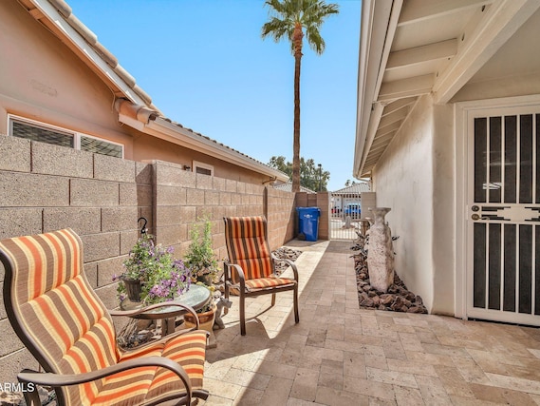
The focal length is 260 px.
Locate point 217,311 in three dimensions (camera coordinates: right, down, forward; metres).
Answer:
(-0.64, 1.32, 3.13)

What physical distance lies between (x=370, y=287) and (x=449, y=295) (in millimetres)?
1242

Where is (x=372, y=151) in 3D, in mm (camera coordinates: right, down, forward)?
(3182, -1592, 7948)

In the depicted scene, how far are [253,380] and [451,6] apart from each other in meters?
3.42

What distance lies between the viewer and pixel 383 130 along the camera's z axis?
18.7 feet

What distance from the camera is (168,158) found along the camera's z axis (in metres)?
5.09

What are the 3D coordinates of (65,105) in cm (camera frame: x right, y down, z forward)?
(-270, -129, 337)

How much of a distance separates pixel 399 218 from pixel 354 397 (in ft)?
14.1

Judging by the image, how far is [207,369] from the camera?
7.69 ft

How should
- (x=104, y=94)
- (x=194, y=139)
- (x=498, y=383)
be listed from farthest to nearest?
1. (x=194, y=139)
2. (x=104, y=94)
3. (x=498, y=383)

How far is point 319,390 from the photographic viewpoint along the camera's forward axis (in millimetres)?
2085

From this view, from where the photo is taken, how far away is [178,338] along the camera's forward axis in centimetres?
185

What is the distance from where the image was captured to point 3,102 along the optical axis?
106 inches

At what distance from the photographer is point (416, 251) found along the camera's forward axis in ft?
13.6

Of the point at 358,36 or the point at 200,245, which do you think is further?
the point at 200,245

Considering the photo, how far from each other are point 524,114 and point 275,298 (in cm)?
407

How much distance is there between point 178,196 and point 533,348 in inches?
168

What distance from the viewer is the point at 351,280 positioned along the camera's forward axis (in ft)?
16.4

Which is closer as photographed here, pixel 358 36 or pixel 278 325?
pixel 358 36

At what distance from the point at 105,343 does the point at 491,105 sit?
15.2 ft

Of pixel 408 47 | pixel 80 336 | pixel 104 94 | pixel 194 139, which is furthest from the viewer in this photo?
pixel 194 139

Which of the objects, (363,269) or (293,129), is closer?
(363,269)

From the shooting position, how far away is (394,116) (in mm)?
4849
